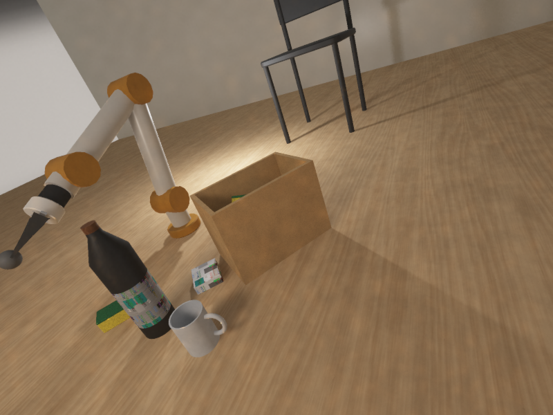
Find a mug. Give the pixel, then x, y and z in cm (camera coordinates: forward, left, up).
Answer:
(198, 330), at (58.8, 15.7, -24.9)

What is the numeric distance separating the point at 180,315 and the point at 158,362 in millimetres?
115

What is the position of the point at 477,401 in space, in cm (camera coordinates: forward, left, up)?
(40.2, -27.9, -26.8)

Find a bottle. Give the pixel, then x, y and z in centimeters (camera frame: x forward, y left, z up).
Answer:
(128, 280), at (62.5, 31.9, -15.7)

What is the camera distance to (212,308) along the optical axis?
0.728 metres

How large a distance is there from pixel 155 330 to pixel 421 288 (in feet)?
1.975

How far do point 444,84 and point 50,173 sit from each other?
200.4 cm

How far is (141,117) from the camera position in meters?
0.980

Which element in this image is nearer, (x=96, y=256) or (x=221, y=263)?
(x=96, y=256)

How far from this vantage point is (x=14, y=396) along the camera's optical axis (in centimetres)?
68.3

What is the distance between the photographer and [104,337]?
0.760 m

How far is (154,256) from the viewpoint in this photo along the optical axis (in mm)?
1057

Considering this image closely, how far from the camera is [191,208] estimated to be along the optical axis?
1339 millimetres

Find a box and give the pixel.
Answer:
[207, 276]

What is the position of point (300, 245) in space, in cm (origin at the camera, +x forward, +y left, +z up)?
(81.9, -6.7, -10.6)

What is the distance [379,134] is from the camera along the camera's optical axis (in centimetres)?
139.1

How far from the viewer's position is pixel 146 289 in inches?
25.85

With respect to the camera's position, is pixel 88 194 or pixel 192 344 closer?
pixel 192 344

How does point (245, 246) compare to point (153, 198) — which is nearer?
point (245, 246)

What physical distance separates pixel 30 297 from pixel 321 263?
110.3cm

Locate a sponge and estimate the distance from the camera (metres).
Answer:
(110,316), 0.770 metres
